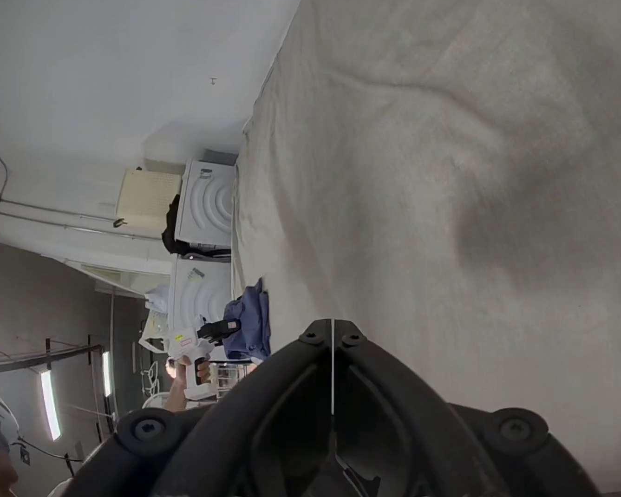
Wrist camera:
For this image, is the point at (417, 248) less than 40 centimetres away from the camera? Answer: Yes.
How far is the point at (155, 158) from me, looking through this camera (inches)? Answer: 67.8 inches.
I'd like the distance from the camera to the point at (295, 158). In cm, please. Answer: 46.8 centimetres.
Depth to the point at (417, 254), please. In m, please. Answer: 0.196 metres.
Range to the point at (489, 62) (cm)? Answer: 11.6 centimetres.
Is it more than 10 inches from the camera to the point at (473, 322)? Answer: No.
